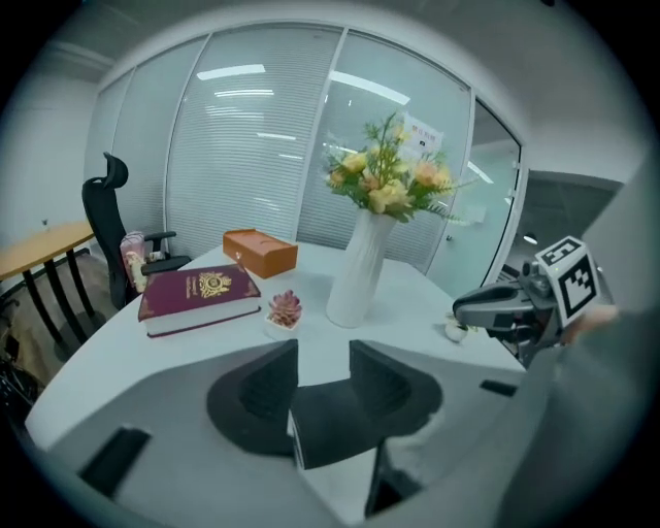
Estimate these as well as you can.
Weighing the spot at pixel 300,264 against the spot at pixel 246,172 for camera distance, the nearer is the spot at pixel 300,264.
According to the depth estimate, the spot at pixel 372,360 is 0.079 m from the camera.
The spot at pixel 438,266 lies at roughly 2.042 m from the camera.
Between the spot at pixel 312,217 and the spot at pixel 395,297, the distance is 0.737 m.
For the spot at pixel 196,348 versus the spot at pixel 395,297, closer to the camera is the spot at pixel 196,348.
